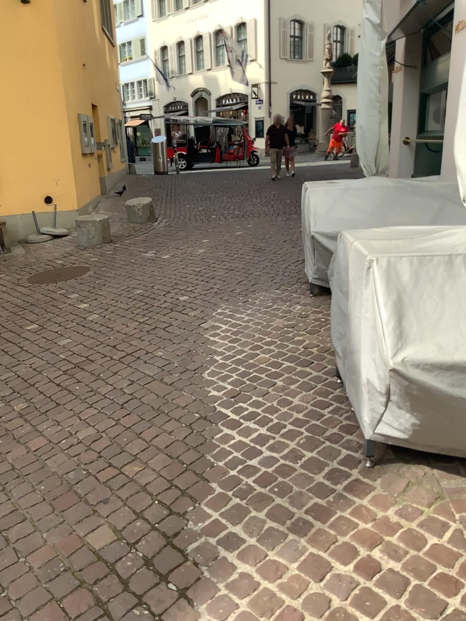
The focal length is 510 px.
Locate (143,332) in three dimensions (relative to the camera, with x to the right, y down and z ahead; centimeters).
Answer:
(-72, 23, 417)

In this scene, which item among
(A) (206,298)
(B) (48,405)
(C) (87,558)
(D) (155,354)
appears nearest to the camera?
(C) (87,558)

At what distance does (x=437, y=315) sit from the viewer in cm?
193

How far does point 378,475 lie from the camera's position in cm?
221

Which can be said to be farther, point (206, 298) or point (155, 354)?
point (206, 298)

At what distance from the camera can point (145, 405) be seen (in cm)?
304

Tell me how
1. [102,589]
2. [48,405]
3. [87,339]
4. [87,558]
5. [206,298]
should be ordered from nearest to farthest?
1. [102,589]
2. [87,558]
3. [48,405]
4. [87,339]
5. [206,298]

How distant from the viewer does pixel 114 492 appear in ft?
7.55

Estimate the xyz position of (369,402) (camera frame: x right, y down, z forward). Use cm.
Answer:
(59, 43, 220)

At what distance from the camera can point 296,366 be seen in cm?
330

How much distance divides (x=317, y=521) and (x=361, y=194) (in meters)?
3.14

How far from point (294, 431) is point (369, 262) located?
98 cm

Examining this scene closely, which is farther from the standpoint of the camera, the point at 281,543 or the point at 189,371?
the point at 189,371

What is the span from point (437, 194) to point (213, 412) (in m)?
2.77

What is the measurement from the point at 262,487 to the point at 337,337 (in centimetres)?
91

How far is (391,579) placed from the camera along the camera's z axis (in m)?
1.70

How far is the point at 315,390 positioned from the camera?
9.76 ft

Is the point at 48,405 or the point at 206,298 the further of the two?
the point at 206,298

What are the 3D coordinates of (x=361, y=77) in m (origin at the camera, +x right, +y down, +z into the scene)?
(1.18, -2.06, 4.68)

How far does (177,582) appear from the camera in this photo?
1.80 metres

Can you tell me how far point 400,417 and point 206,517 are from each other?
887 mm

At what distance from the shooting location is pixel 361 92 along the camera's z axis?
472cm

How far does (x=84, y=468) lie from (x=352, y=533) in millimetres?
1310
